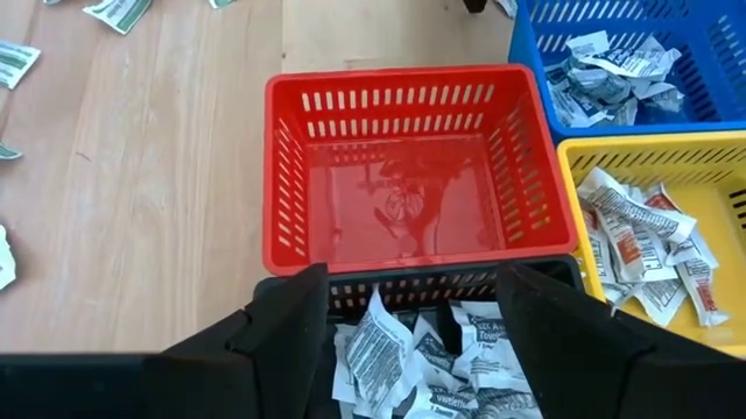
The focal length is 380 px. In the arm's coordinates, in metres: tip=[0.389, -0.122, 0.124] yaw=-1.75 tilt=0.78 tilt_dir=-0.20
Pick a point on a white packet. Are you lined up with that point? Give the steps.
White packet: pixel (381, 359)
Spot straight below the gripper: (394, 312)
Offset right in the picture ~ -0.006 m
Offset up in the picture ~ -0.019 m
Picture right, in the arm's axes = (cos(yaw), sin(yaw)) = (cos(-1.75), sin(-1.75)) = (-0.178, -0.984)
Picture up, in the arm's axes = (-sin(yaw), cos(yaw)) = (0.984, -0.178)
Move = offset right * picture right + offset up * picture up = -0.006 * (-0.178, -0.984) + (-0.019) * (0.984, -0.178) = (-0.018, 0.009) m
New position = tip + move = (0.389, -0.122) + (-0.018, 0.009) = (0.371, -0.113) m
Distance to move = sqrt((-0.018)**2 + 0.009**2) = 0.02012 m
Lined up (within 0.02 m)? 0.02012 >= 0.02, so no
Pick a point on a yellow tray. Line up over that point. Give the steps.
Yellow tray: pixel (695, 162)
Spot straight below the gripper: (394, 312)
Offset right in the picture ~ 0.184 m
Offset up in the picture ~ 0.092 m
Picture right, in the arm's axes = (cos(yaw), sin(yaw)) = (cos(-1.75), sin(-1.75)) = (-0.178, -0.984)
Picture up, in the arm's axes = (-sin(yaw), cos(yaw)) = (0.984, -0.178)
Move = offset right * picture right + offset up * picture up = 0.184 * (-0.178, -0.984) + 0.092 * (0.984, -0.178) = (0.058, -0.197) m
New position = tip + move = (0.389, -0.122) + (0.058, -0.197) = (0.447, -0.319) m
Distance to move = sqrt(0.058**2 + (-0.197)**2) = 0.205 m
Lined up before the move (within 0.02 m)? 0.205 >= 0.02, so no
